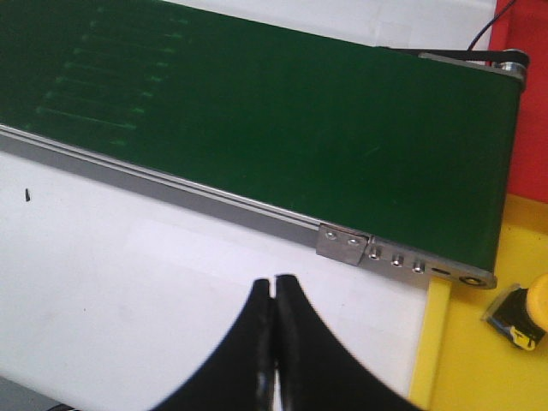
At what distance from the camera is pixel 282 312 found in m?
0.092

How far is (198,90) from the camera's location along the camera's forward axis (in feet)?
1.061

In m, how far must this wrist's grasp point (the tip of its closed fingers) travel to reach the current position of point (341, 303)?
0.223

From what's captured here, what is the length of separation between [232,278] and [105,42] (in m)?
0.218

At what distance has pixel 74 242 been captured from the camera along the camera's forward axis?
0.357 metres

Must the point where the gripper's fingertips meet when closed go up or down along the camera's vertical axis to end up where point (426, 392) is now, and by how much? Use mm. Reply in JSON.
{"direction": "down", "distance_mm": 94}

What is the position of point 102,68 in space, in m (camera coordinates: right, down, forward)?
(-0.134, -0.101, 0.337)

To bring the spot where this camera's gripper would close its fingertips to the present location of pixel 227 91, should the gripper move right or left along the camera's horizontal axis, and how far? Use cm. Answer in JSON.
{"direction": "left", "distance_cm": 3.6}

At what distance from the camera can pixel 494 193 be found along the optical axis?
0.279 meters

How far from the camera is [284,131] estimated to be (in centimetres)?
30.6

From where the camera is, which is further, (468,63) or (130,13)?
(130,13)

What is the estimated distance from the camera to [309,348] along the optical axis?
77 millimetres

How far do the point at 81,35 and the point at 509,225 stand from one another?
0.380 metres

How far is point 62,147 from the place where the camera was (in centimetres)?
31.5

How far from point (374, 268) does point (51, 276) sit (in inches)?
10.31

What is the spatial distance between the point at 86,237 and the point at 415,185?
0.267m

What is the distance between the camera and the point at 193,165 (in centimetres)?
29.9

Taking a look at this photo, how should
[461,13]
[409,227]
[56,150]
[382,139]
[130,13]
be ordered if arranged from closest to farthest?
1. [409,227]
2. [382,139]
3. [56,150]
4. [130,13]
5. [461,13]

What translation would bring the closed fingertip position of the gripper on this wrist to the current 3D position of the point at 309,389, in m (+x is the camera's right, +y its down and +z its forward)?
(0.003, -0.002, -0.051)

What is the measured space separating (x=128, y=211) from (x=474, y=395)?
30.2 cm

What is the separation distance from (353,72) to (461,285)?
18.3cm

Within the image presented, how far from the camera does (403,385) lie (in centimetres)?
30.3

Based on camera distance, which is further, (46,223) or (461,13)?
(461,13)

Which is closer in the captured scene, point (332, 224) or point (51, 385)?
point (332, 224)

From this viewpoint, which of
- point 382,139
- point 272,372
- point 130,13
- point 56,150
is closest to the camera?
point 272,372

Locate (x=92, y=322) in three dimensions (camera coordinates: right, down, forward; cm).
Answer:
(-13.9, 9.9, 33.1)

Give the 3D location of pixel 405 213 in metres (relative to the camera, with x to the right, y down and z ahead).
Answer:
(0.088, 0.012, 0.277)
